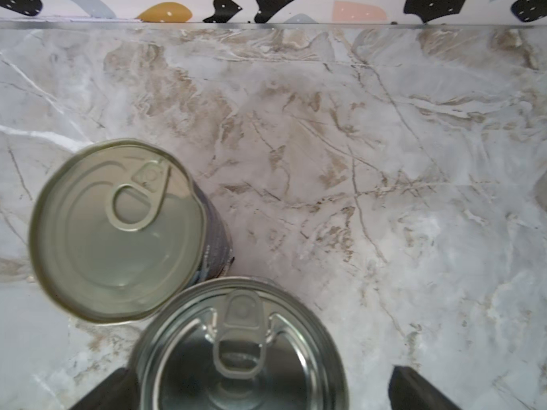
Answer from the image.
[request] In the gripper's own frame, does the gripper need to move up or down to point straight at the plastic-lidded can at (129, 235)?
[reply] up
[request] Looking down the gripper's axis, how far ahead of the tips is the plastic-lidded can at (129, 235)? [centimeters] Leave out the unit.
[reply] 3.8
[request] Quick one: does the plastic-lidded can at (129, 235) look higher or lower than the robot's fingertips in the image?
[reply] higher
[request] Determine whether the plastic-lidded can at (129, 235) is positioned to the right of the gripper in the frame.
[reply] no
